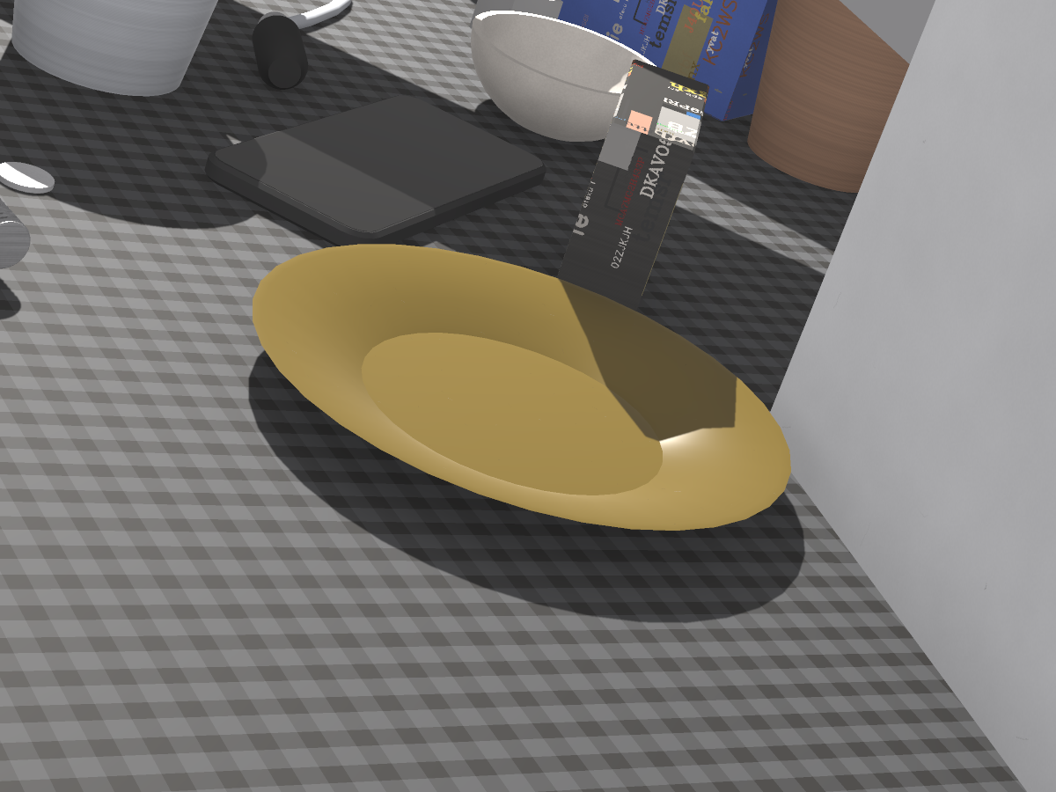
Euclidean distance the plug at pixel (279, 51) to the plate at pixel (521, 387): 23cm
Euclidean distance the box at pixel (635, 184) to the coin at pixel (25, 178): 19cm
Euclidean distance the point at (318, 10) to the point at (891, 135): 35cm
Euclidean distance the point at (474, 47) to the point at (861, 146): 17cm
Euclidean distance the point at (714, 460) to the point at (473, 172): 20cm
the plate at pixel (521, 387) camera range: 76cm
